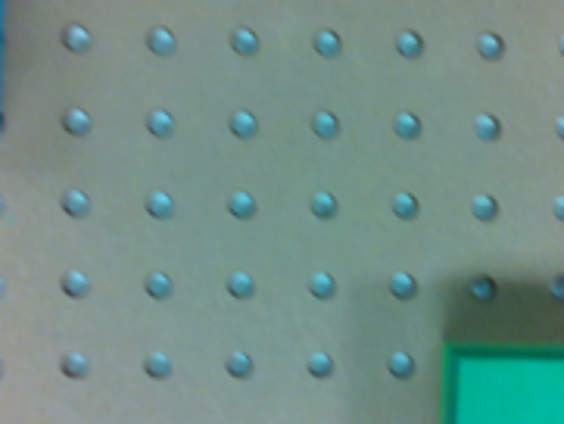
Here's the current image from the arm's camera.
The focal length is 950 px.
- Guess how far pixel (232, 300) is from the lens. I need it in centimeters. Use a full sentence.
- Seen from the camera, pixel (232, 300) lies at a depth of 28.8 cm.
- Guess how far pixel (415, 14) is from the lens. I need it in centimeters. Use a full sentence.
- Seen from the camera, pixel (415, 14) lies at a depth of 28.3 cm.
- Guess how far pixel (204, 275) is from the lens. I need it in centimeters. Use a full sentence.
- Seen from the camera, pixel (204, 275) lies at a depth of 28.8 cm.
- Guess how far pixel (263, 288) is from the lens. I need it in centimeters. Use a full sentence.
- Seen from the camera, pixel (263, 288) lies at a depth of 28.8 cm.
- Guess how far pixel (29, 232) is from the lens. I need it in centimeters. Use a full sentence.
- Seen from the camera, pixel (29, 232) lies at a depth of 28.8 cm.
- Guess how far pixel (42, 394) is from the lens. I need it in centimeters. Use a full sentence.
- Seen from the camera, pixel (42, 394) lies at a depth of 28.9 cm.
